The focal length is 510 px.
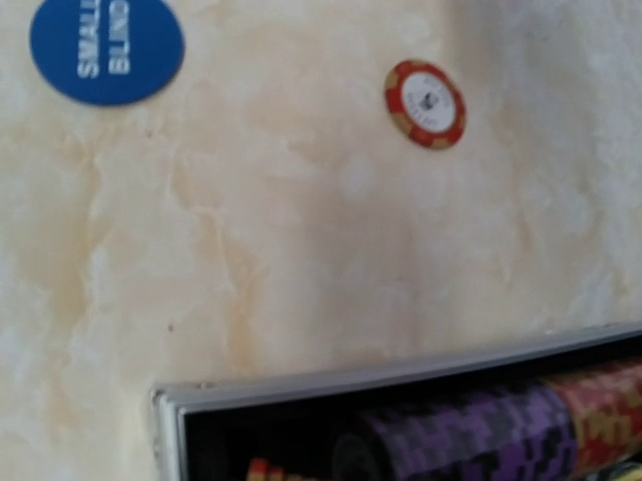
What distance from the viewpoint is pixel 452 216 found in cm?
19.7

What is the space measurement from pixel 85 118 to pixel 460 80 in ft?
0.512

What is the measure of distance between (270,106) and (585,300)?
168 mm

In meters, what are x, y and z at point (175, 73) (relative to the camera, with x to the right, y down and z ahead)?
(-0.046, -0.055, 0.160)

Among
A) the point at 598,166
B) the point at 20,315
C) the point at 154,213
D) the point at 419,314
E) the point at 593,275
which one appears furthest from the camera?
the point at 598,166

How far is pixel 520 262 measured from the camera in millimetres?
209

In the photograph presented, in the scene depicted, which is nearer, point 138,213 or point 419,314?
point 138,213

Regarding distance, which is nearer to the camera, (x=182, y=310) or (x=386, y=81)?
(x=182, y=310)

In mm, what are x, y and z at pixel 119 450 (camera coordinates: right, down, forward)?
(-54, 58, 130)

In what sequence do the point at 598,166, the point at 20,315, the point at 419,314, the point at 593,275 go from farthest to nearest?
the point at 598,166, the point at 593,275, the point at 419,314, the point at 20,315

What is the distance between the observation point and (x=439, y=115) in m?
0.206

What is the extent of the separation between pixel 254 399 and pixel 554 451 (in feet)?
0.302

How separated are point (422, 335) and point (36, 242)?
0.427 feet

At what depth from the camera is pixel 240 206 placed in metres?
0.161

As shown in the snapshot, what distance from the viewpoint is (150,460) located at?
0.437ft

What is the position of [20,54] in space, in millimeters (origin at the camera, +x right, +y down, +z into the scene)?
(-92, -58, 140)

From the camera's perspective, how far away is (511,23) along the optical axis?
24.5cm

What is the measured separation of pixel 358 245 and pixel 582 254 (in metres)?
0.125

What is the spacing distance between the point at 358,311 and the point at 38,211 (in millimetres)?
105

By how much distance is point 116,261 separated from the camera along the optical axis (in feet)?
0.463

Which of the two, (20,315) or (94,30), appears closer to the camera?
(20,315)

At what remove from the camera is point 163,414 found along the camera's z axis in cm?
11.1

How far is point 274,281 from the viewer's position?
0.160 metres
